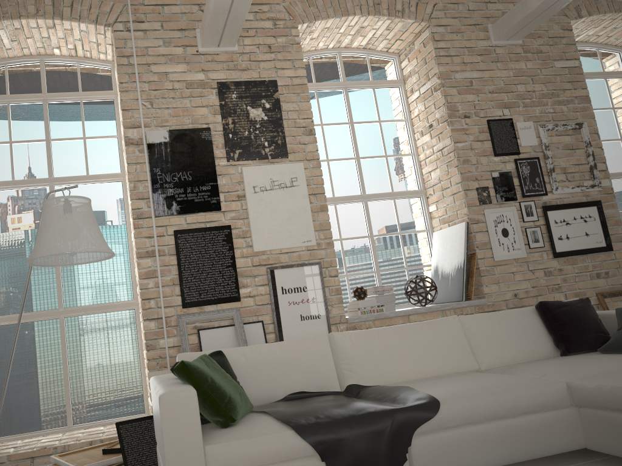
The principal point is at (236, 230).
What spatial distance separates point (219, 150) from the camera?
16.2 feet

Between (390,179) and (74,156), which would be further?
(390,179)

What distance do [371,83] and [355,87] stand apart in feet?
0.62

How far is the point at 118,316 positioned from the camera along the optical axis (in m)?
5.16

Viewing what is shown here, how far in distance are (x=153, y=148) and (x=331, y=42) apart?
8.27 ft

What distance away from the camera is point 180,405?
2.42 m

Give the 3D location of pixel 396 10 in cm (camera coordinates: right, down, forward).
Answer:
(166, -227, 559)

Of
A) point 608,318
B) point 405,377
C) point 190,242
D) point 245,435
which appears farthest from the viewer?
point 190,242

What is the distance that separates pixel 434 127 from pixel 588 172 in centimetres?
167

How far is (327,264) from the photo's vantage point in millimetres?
4921

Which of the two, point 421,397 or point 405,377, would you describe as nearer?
point 421,397

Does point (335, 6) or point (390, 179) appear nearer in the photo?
point (335, 6)

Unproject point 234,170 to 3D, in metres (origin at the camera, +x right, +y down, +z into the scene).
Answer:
(-0.01, -0.54, 4.92)

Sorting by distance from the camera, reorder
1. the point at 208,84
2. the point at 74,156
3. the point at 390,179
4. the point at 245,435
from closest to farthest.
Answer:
the point at 245,435, the point at 208,84, the point at 74,156, the point at 390,179

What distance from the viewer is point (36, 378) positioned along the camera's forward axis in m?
4.92

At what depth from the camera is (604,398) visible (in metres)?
2.61

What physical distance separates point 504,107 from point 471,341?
3102 mm

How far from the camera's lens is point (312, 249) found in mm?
4925

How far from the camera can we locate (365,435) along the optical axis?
2532mm

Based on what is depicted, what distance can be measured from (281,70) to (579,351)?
338 cm

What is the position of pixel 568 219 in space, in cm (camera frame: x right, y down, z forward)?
(337, -11, 550)

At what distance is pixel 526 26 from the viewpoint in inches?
217

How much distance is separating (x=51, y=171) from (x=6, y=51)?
4.06 ft
